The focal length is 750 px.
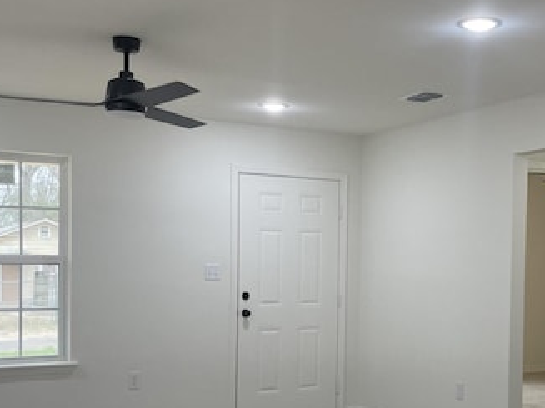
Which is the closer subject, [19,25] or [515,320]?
[19,25]

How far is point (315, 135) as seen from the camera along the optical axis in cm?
624

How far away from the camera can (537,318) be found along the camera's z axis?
28.6 ft

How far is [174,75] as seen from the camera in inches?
177

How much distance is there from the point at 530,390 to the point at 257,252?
3422mm

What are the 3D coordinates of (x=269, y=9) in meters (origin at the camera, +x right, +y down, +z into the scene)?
(0.00, -0.80, 3.26)

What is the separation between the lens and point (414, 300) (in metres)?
5.61

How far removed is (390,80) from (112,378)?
2.92m

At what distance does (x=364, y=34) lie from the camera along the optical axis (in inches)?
139

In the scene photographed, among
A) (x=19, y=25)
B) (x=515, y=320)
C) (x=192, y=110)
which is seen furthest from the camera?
(x=192, y=110)

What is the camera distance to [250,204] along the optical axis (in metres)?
6.01

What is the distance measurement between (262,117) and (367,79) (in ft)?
4.84

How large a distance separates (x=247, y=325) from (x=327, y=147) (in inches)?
63.1

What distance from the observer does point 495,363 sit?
15.5ft

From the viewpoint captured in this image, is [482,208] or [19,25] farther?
[482,208]

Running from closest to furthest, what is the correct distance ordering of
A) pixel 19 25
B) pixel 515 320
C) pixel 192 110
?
pixel 19 25, pixel 515 320, pixel 192 110

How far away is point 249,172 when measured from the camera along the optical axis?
5995 mm

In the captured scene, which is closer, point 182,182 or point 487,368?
point 487,368

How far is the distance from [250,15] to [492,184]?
225 cm

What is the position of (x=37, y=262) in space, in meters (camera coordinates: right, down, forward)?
(-1.61, 0.42, 5.45)

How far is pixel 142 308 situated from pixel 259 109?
168 centimetres

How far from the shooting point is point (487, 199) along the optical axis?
193 inches

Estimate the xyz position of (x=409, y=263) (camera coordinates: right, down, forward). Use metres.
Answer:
(1.05, 0.46, 5.71)
